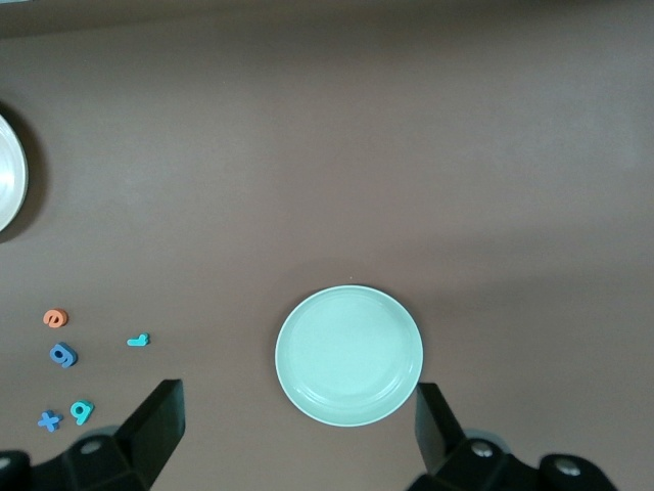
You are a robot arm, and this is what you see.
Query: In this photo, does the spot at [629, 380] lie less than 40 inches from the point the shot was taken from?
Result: Yes.
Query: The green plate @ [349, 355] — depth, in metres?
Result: 0.549
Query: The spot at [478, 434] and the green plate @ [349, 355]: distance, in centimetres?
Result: 22.6
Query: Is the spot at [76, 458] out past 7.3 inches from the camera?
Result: No.
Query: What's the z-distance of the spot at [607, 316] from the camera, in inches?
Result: 21.7
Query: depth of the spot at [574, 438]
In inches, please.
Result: 22.6
